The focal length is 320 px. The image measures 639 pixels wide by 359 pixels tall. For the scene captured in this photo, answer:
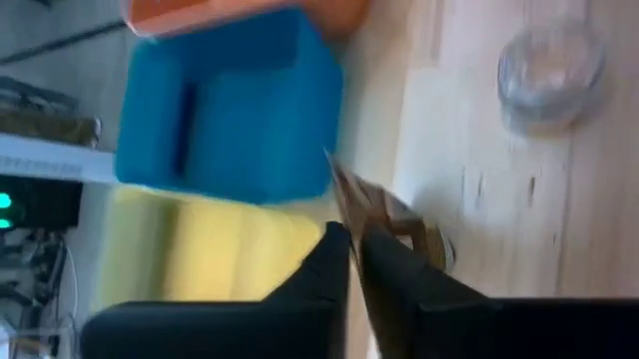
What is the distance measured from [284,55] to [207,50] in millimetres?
72

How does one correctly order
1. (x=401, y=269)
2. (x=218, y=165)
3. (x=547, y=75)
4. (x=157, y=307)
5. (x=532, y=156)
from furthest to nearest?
(x=218, y=165) > (x=532, y=156) > (x=547, y=75) > (x=401, y=269) > (x=157, y=307)

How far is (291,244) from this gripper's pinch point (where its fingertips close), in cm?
15.7

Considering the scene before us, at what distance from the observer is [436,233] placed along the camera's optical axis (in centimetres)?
20.3

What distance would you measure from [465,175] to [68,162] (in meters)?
1.95

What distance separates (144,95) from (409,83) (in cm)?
24.5

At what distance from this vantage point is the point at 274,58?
281 mm

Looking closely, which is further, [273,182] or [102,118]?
[102,118]

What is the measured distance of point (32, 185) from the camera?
2295mm

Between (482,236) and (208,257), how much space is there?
239mm

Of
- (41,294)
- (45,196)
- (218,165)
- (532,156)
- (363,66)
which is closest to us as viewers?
(532,156)

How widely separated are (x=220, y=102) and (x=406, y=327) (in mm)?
307

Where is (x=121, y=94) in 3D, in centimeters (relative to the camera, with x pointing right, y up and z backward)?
(-143.4, 62.8, -228.5)

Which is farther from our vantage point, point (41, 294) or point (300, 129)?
point (41, 294)

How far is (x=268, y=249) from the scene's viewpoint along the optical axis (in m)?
0.27

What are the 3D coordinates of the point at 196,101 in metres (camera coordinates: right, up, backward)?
(-0.134, 0.086, -0.343)

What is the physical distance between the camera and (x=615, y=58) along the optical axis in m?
0.17

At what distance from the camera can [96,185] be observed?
2406mm

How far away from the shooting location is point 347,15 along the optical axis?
247 millimetres

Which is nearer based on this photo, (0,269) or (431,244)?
(431,244)

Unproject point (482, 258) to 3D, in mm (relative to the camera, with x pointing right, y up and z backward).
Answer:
(95, -46, -191)

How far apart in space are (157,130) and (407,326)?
1.056 feet

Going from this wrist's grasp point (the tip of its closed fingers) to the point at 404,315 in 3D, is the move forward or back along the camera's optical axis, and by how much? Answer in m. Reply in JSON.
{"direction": "back", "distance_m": 0.047}

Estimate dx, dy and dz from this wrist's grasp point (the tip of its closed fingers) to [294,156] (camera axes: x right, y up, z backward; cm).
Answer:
(-2.8, 3.6, -9.6)

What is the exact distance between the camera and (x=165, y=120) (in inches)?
12.69

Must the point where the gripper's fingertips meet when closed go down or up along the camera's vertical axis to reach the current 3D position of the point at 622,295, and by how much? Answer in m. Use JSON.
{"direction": "down", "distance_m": 0.037}

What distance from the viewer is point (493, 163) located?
194mm
